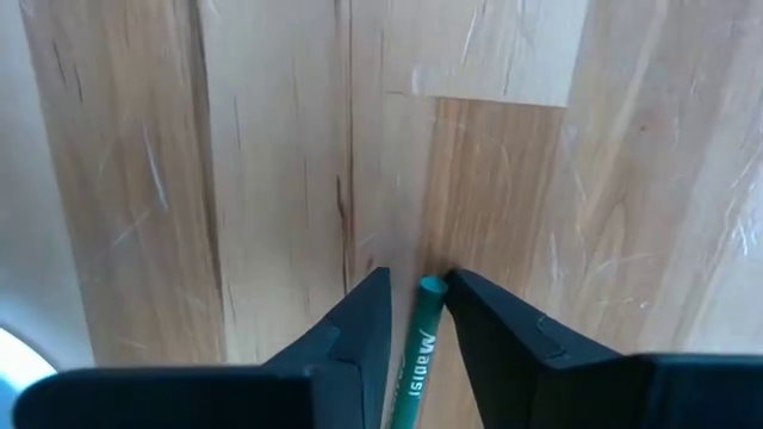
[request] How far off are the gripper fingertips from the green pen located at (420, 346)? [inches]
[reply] 0.7 inches
